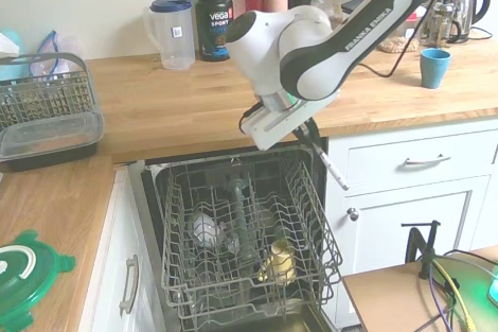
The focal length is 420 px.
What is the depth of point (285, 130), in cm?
83.5
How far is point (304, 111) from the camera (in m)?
0.831
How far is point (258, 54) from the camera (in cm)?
69.6
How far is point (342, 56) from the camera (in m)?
0.614
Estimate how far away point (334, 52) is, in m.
0.607
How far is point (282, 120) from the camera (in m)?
0.819
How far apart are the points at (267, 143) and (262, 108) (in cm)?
7.6
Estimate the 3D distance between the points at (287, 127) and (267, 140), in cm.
4.7
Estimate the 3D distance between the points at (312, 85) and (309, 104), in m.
0.202
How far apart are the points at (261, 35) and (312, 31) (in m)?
0.084
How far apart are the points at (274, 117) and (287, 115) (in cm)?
2.9
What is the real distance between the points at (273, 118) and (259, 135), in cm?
4.4
